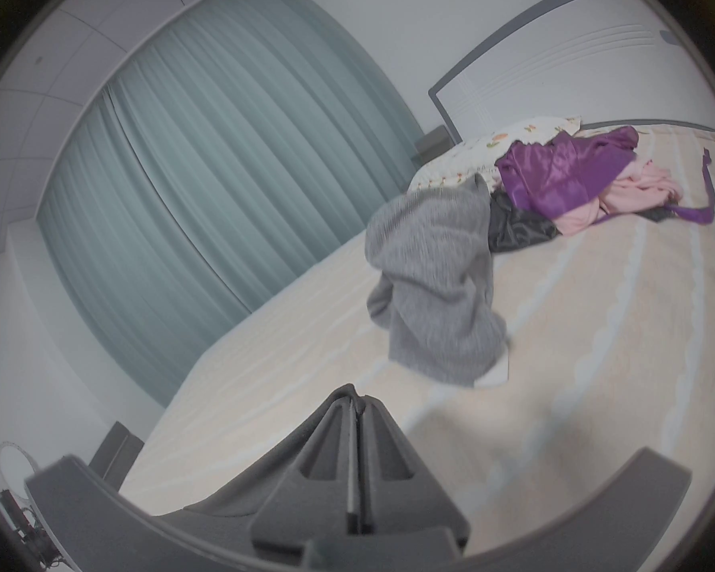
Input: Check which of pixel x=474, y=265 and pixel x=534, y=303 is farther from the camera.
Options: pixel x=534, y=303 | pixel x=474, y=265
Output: pixel x=474, y=265
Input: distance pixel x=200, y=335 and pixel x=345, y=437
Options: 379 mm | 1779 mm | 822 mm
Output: 1779 mm
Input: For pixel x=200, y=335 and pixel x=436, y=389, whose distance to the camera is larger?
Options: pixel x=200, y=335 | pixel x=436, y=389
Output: pixel x=200, y=335
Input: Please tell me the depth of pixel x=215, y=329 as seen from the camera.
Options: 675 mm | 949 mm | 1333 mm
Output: 1333 mm
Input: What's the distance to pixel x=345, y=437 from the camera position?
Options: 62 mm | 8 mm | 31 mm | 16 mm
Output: 62 mm
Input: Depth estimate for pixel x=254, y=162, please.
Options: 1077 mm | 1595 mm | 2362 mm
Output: 1077 mm
